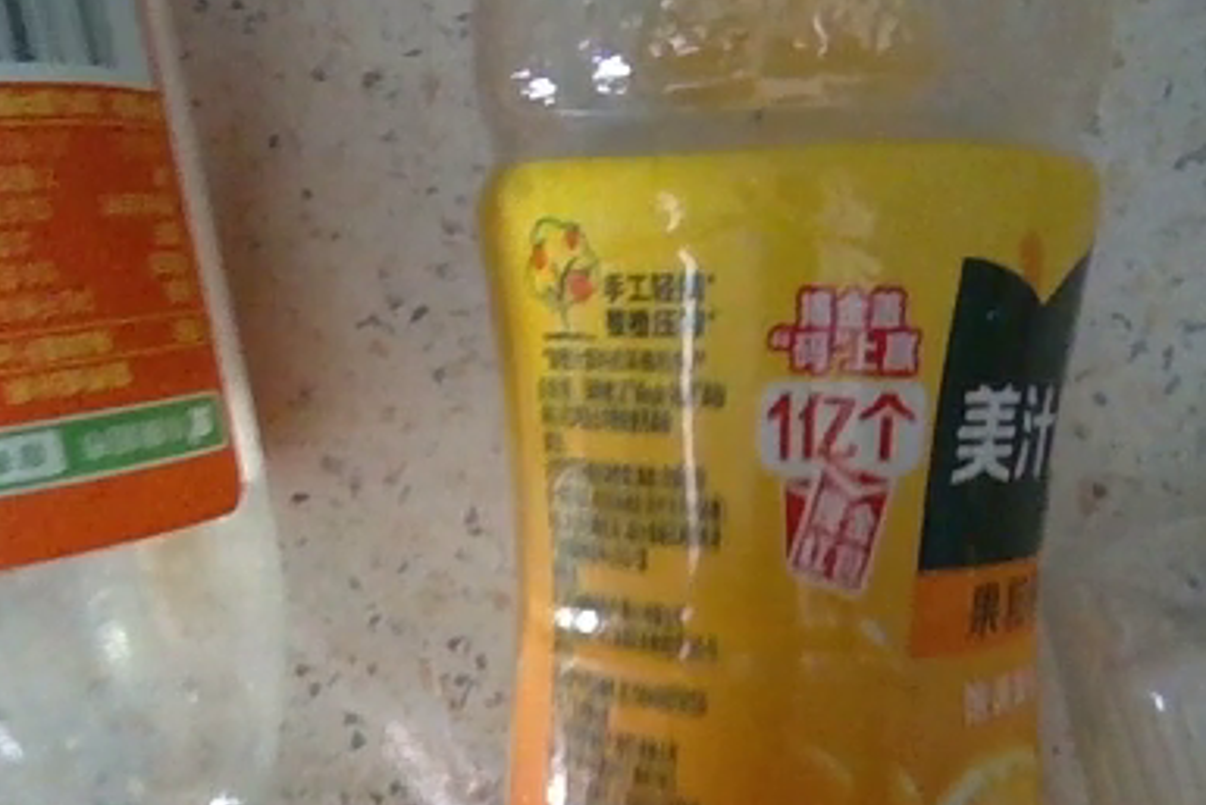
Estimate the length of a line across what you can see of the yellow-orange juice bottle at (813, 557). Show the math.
Actual size: about 5.1 cm
Opposite edges: (518, 557), (1041, 557)
Size in the image = 1041 - 518 = 523 px
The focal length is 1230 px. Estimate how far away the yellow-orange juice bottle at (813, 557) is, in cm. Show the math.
Distance from the camera = focal length * actual size / size in the image = 1230 * 5.1 / 523 = 12.0 cm
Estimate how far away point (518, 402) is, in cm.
12.1
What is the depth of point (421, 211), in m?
0.17
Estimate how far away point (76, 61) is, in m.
0.13
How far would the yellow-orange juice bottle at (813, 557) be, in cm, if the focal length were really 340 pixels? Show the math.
Distance from the camera = focal length * actual size / size in the image = 340 * 5.1 / 523 = 3.3 cm
